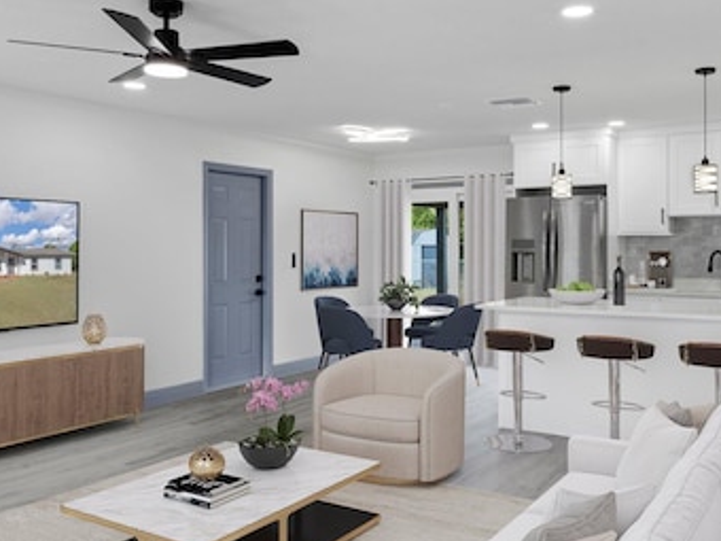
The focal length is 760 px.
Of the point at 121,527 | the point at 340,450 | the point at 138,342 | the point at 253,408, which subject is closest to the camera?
the point at 121,527

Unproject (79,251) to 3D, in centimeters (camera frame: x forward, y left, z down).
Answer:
(613, 221, -16)

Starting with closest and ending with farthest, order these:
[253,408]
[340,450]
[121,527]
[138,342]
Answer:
1. [121,527]
2. [253,408]
3. [340,450]
4. [138,342]

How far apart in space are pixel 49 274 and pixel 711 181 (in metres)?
4.86

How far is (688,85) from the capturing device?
17.4ft

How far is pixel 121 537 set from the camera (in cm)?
374

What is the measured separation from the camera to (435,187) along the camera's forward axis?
910cm

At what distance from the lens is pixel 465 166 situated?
345 inches

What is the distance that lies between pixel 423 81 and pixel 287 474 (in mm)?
2925

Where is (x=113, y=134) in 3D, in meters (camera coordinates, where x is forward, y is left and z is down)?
(6.37, 2.04, -1.13)

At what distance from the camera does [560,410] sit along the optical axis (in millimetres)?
5533

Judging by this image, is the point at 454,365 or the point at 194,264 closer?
the point at 454,365

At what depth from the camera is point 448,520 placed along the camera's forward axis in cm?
393

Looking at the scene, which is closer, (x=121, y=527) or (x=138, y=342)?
(x=121, y=527)

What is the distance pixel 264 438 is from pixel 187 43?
2.32 m

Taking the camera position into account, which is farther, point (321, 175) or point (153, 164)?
point (321, 175)

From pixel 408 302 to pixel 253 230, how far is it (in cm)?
181

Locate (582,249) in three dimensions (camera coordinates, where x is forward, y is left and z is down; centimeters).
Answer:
(727, -214, -21)

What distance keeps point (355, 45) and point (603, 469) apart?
265cm

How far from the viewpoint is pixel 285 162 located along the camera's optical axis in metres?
8.15

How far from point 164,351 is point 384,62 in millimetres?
3492

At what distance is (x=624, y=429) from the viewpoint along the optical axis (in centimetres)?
527

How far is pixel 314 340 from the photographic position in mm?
8662
